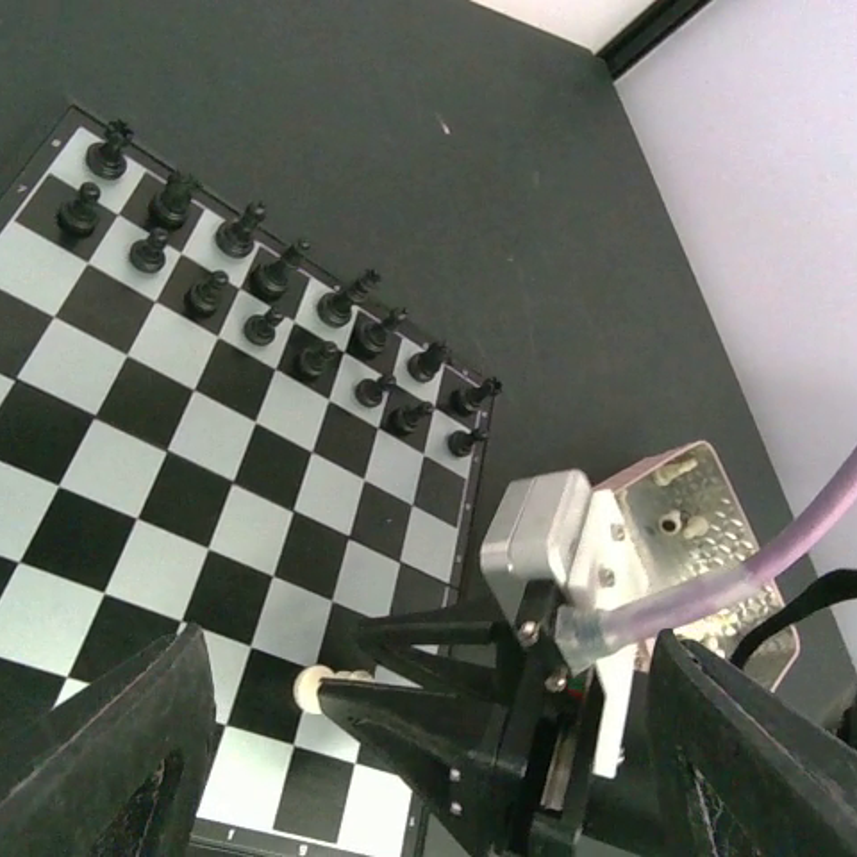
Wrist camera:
lateral delta fingertips to the board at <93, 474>
Tell me briefly. 0.135 m left, approximately.
The gripper should point straight at the pawn at <77, 215>. How far must it move in each in-plane direction? Tell me briefly. Translate 0.154 m left and 0.027 m up.
how much further does the gripper need to advance to be level with the board
Tell me briefly. 0.167 m.
How far must I push the gripper forward so the fingertips line up with the pawn at <77, 215>? Tell me briefly. That'd be 0.235 m.
